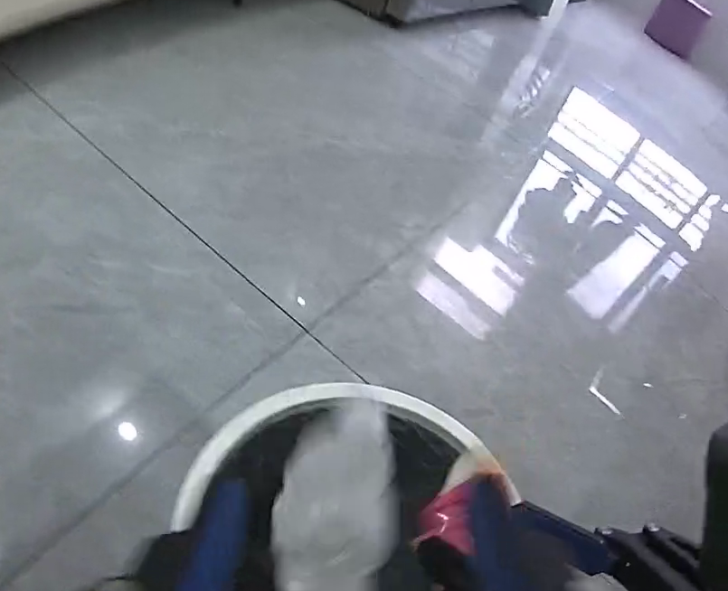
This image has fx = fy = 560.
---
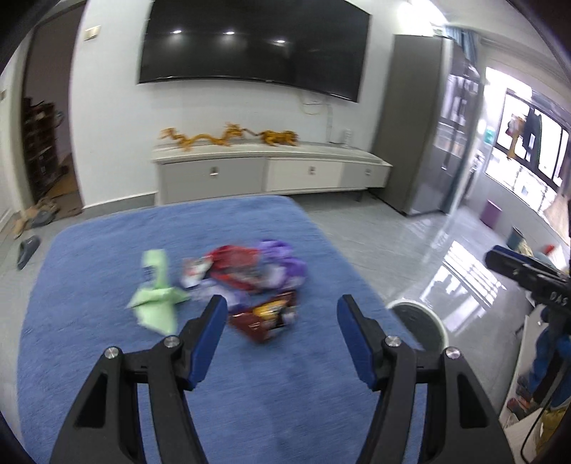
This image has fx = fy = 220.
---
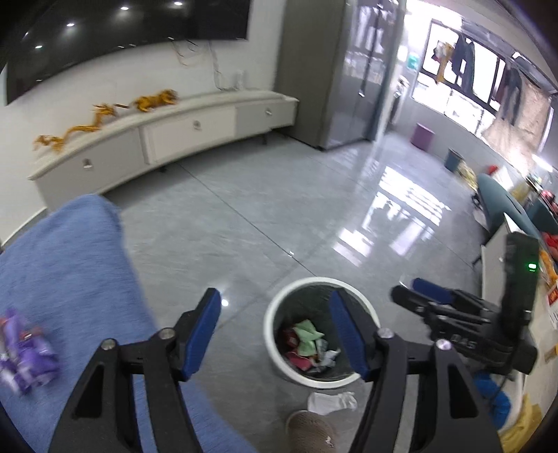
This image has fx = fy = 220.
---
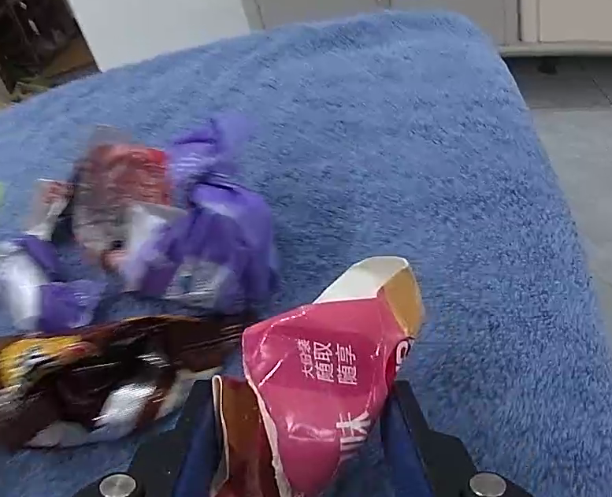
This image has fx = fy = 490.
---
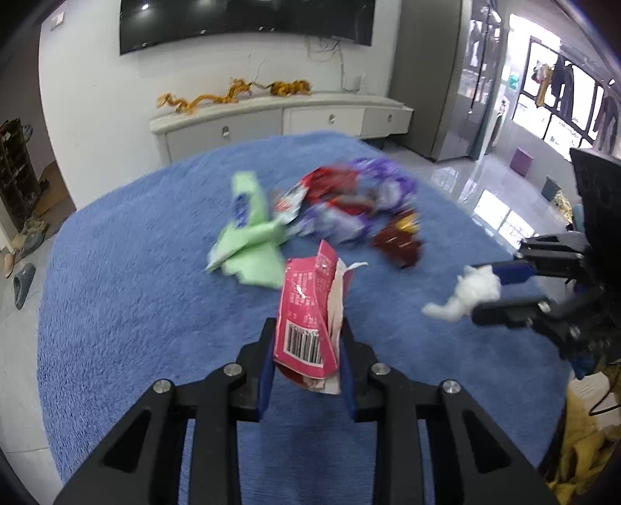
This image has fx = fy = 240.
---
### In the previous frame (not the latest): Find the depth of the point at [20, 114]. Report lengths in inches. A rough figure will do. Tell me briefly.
Approximately 16 inches.

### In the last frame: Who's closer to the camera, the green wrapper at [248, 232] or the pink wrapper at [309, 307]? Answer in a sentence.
The pink wrapper is closer.

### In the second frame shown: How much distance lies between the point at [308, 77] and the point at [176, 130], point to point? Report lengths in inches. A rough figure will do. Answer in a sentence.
It comes to 36 inches.

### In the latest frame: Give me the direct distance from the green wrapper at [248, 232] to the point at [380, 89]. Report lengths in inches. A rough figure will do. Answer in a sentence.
I get 82 inches.

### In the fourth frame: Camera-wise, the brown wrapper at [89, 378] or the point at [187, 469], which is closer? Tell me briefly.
The point at [187, 469], by the look of it.

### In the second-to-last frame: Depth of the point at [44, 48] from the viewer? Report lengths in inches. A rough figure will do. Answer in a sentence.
Its depth is about 98 inches.

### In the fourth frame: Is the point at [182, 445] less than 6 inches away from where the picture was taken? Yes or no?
yes

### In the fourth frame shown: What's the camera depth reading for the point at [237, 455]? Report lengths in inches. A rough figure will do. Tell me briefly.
Around 4 inches.

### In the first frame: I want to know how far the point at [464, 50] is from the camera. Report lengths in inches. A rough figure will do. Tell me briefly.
Roughly 62 inches from the viewpoint.

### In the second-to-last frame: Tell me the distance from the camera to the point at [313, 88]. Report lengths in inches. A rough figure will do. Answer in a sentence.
The point at [313, 88] sits about 11 inches away.

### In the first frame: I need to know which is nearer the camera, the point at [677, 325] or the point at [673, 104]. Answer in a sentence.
The point at [677, 325] is the nearer one.

